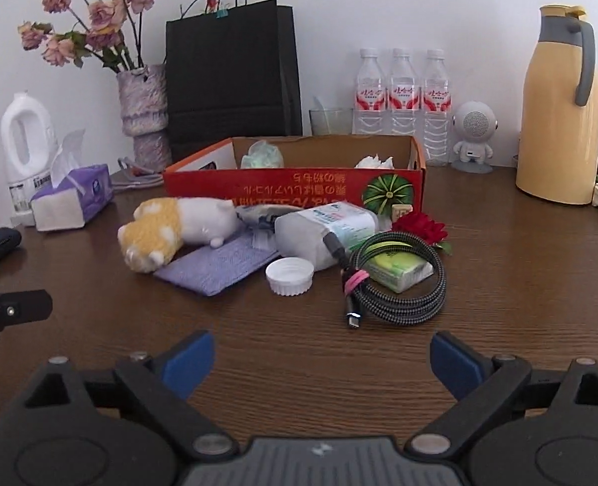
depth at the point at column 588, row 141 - 40.7 cm
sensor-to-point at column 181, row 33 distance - 62.3 cm
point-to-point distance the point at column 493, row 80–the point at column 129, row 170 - 78.3 cm
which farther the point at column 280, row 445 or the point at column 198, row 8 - the point at column 198, row 8
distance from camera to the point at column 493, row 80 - 60.3 cm
